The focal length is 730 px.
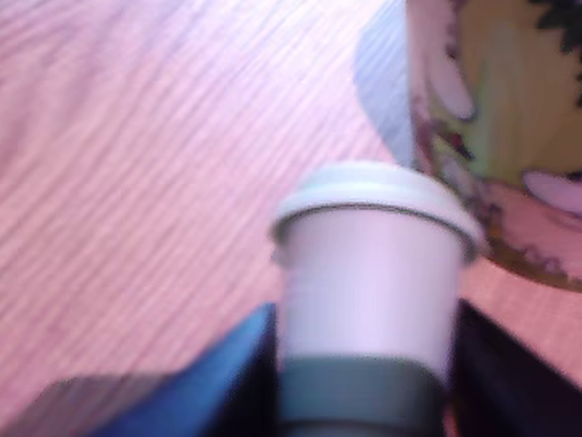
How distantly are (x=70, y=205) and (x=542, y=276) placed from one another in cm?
10.0

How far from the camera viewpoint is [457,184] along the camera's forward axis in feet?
0.441

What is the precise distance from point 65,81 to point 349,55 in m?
0.071

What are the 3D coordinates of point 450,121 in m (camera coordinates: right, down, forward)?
(0.027, -0.016, 0.122)

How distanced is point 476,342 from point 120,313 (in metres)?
0.070

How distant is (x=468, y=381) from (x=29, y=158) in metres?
0.111

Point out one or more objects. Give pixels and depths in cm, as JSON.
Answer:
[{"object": "grey-silver coffee capsule", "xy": [374, 287], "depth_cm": 10.4}]

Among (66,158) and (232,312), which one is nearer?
(232,312)

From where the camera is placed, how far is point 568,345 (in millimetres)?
134

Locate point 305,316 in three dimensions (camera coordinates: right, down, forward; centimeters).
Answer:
(0.2, 1.4, 10.7)

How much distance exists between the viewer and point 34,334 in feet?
0.476

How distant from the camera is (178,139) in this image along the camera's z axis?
171 millimetres

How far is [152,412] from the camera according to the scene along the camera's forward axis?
97 millimetres

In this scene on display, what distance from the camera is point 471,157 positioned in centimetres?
12.3

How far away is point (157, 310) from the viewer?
0.479ft

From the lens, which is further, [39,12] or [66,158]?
[39,12]

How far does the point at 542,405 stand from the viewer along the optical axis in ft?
0.303

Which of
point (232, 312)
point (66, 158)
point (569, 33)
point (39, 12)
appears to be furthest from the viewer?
point (39, 12)
